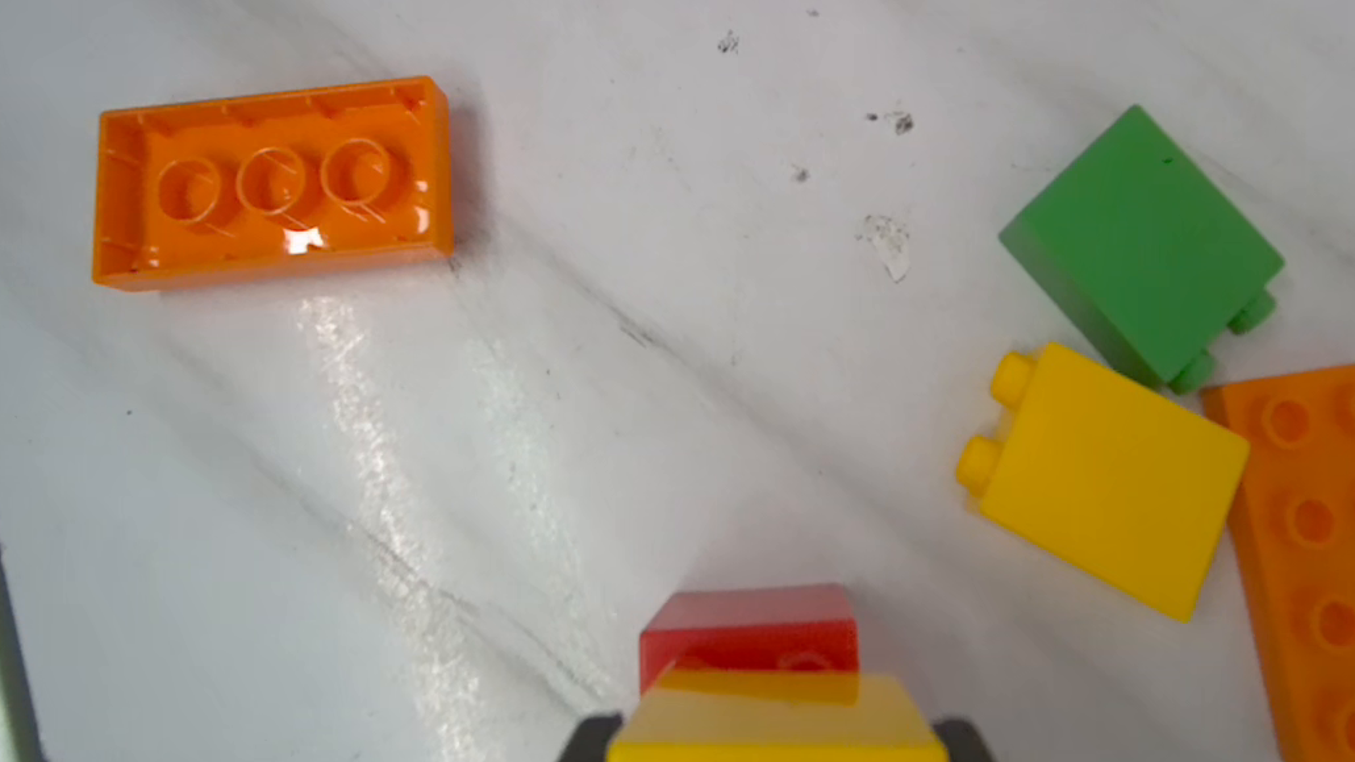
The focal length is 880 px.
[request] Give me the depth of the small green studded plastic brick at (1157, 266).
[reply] The camera is 0.158 metres from the small green studded plastic brick at (1157, 266).
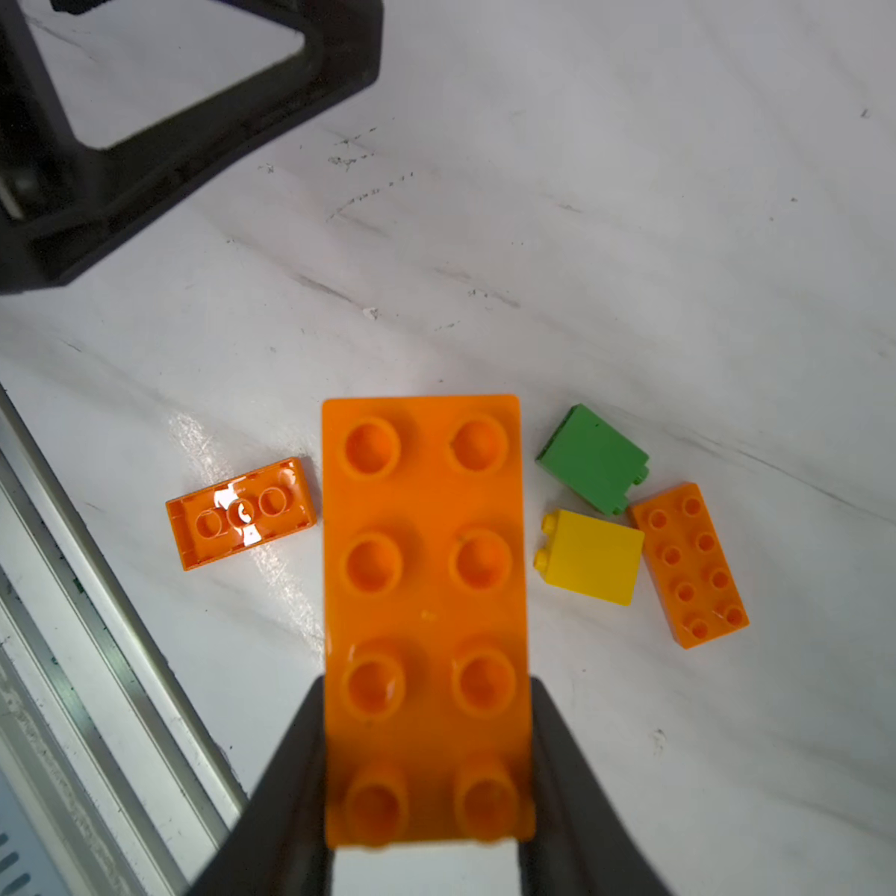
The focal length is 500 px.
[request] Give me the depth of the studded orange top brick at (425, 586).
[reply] The camera is 0.076 metres from the studded orange top brick at (425, 586).
